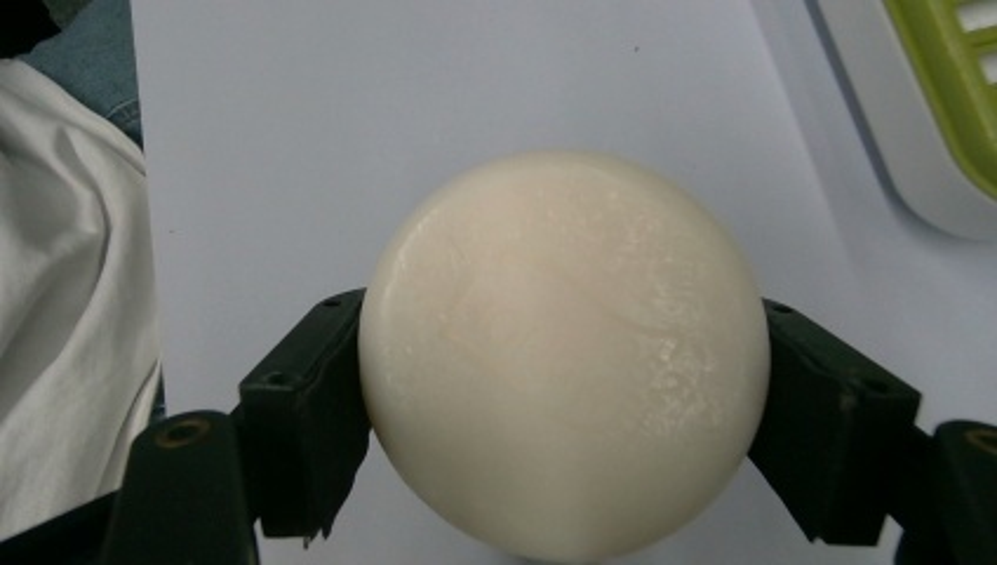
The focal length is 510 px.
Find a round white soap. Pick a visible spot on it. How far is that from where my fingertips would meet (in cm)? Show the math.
Where the fingertips would meet: at (538, 312), depth ~ 11.2 cm
Round white soap: at (565, 335), depth ~ 7.0 cm
Forward = object depth - fingertip depth = 7.0 - 11.2 = -4.2 cm
Right of the fingertips ~ 0.0 cm
Down from the fingertips ~ 0.1 cm
Straight-line distance = sqrt(forward**2 + right**2 + down**2) = sqrt((-4.2)**2 + 0.0**2 + 0.1**2) = 4.2 cm
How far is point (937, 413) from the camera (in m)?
0.13
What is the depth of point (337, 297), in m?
0.09
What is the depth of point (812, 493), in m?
0.07
